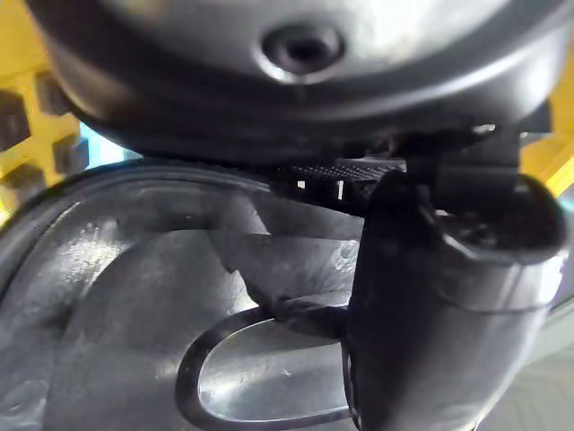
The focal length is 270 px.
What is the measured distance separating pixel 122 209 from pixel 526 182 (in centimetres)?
9.5

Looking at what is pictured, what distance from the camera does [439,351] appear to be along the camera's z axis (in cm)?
5.2

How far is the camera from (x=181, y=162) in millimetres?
70

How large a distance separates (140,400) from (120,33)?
115mm

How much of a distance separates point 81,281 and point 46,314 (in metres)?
0.012

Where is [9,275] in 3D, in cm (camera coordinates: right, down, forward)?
(-7.2, 1.1, 6.5)

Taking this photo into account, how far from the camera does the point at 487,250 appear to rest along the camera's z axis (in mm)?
43

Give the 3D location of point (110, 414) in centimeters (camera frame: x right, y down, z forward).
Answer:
(-6.7, 6.6, 9.5)

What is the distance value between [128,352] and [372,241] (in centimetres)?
9.3

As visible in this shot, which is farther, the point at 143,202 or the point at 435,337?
the point at 143,202

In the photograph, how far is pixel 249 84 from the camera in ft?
0.148

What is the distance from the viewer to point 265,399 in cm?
12.6

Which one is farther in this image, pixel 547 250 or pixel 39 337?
pixel 39 337

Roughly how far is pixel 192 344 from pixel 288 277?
45mm

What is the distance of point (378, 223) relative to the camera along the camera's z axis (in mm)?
60

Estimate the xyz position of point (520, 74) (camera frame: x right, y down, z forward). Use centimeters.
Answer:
(3.4, -2.3, 4.0)

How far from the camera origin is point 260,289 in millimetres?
105

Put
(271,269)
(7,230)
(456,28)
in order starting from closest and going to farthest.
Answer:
(456,28) → (7,230) → (271,269)

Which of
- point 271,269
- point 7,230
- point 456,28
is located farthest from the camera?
point 271,269

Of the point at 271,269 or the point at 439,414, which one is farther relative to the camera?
the point at 271,269

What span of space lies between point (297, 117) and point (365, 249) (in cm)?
3.5

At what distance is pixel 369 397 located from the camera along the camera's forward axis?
69 millimetres

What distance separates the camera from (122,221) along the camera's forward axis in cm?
7.6
